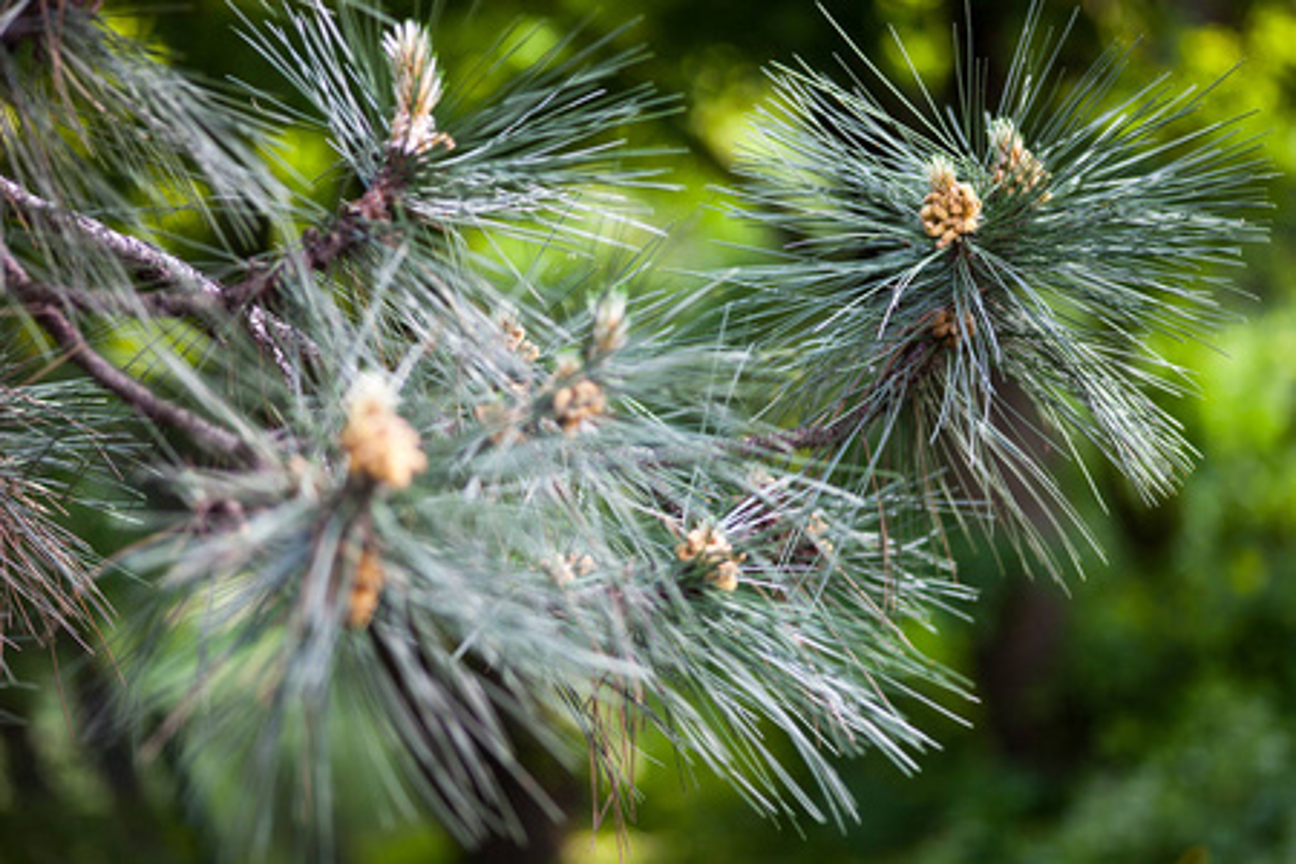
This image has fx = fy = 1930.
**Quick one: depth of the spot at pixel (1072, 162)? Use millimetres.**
around 657 mm

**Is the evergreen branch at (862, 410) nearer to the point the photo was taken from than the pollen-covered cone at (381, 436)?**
no

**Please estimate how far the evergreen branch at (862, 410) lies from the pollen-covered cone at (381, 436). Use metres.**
around 0.235 m

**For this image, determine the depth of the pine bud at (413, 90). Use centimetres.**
around 60.1 cm

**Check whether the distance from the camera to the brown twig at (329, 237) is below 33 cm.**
no

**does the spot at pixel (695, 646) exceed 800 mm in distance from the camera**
no

